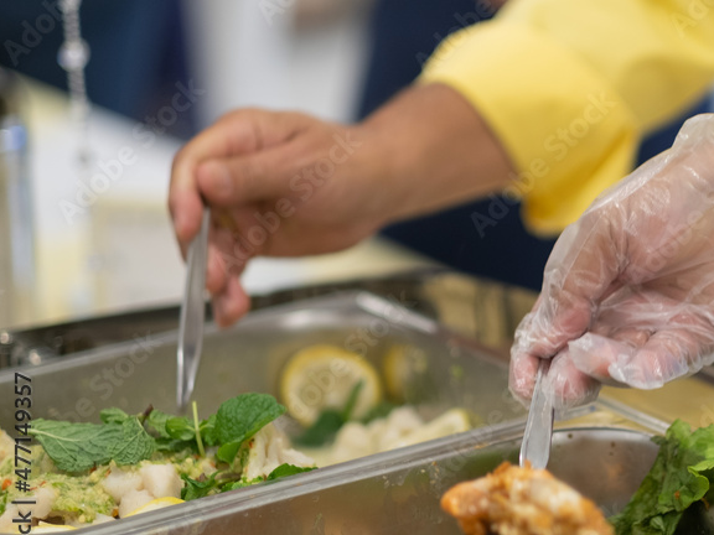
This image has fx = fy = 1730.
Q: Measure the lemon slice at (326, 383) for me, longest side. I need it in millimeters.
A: 68
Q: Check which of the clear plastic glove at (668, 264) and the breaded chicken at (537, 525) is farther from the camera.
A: clear plastic glove
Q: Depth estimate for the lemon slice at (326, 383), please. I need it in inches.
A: 46.4
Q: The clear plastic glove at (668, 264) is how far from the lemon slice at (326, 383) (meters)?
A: 0.362
